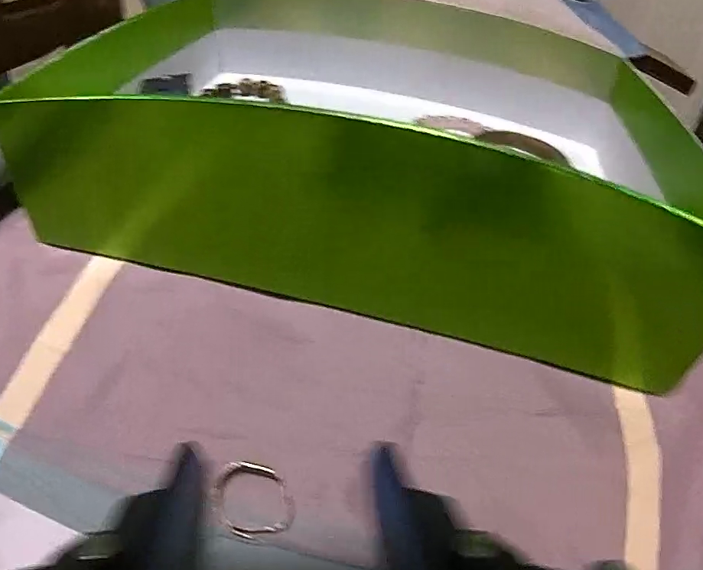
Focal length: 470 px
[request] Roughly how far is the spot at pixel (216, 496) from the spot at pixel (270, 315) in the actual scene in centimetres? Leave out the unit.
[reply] 6.4
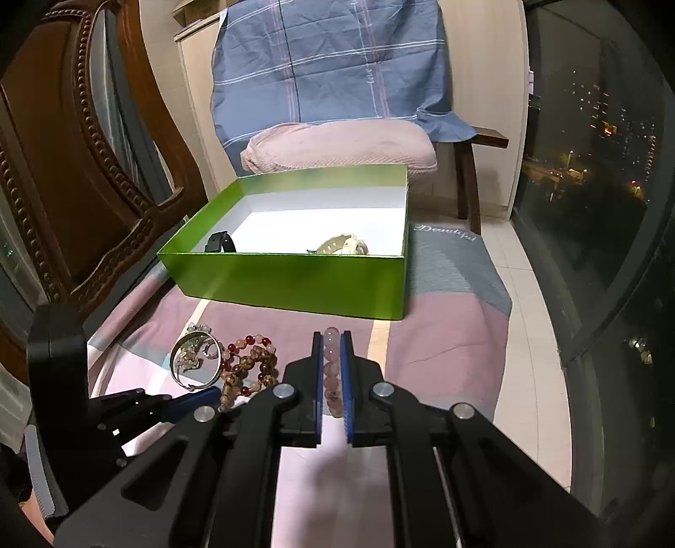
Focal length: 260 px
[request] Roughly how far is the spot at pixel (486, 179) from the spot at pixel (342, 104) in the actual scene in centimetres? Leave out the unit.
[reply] 68.6
